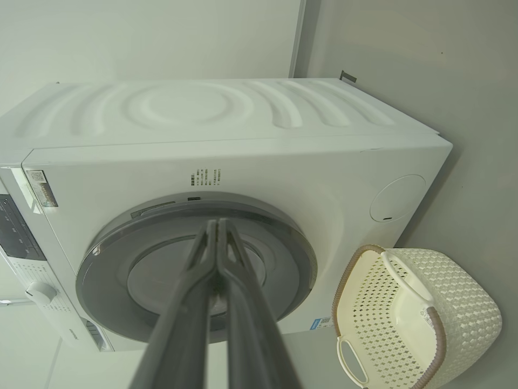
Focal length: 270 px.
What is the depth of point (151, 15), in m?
0.78
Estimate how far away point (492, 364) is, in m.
0.40
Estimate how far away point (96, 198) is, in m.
0.40
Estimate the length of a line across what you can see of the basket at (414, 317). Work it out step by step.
Physical size ≈ 30.4 cm
Endpoints: (333, 317), (501, 317)
Apparent size = 501 - 333 = 168 px
